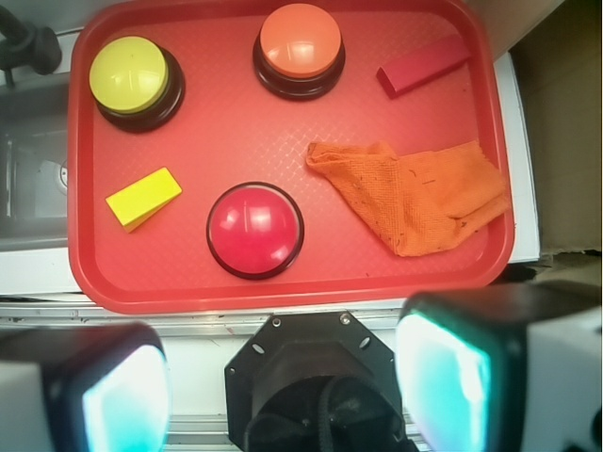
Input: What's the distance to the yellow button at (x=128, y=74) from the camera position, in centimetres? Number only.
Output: 26.6
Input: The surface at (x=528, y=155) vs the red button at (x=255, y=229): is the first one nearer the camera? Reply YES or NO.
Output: NO
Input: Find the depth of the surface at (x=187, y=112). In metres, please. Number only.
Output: 0.300
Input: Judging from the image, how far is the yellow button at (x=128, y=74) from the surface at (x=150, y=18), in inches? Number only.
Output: 3.5
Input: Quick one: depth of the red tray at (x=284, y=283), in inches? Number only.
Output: 11.6
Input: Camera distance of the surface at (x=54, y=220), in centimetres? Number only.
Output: 30.1
